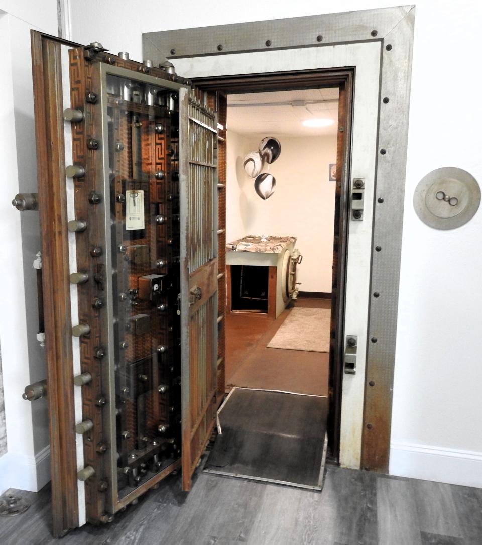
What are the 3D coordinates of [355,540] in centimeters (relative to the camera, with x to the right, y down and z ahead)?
(49, 114, 202)

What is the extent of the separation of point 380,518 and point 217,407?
1192mm

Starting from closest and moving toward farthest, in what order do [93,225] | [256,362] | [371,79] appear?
[93,225] < [371,79] < [256,362]

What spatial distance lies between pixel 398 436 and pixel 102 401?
1.51 metres

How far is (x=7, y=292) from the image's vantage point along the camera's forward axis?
7.29 feet

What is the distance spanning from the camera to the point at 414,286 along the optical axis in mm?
2346

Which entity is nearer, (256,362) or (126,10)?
(126,10)

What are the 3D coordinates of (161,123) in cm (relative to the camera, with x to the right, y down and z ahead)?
(-36, -67, 213)

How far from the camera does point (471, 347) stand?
2.33 m

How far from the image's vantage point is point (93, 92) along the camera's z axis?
1795 millimetres

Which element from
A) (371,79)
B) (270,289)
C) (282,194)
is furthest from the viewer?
(282,194)

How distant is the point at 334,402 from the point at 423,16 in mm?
1959

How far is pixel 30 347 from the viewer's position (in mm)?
2254

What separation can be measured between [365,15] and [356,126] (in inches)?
19.2

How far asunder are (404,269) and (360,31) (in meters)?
1.14

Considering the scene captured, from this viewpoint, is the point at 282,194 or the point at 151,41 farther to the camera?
the point at 282,194

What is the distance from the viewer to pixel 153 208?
2127 mm

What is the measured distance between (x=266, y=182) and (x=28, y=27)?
457 centimetres

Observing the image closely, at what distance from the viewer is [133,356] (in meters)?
2.11

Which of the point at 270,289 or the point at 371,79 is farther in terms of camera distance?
the point at 270,289

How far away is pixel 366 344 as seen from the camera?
7.97 feet

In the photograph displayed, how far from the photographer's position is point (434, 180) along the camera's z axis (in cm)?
225

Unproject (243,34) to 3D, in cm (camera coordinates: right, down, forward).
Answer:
(1, -117, 234)
